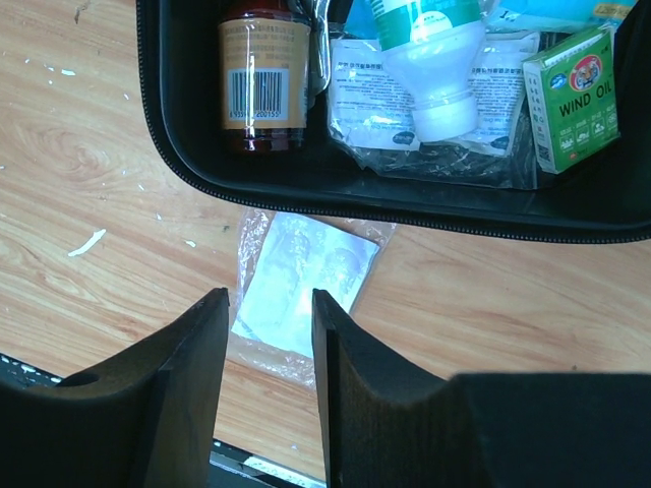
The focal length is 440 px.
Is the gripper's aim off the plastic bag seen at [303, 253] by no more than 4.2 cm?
no
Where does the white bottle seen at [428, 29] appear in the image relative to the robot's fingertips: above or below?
above
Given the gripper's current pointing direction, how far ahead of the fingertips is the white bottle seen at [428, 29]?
10.0 cm
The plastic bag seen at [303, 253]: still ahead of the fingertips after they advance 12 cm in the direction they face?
no
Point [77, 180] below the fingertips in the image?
no
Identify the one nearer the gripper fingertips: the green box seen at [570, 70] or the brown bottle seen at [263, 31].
the brown bottle
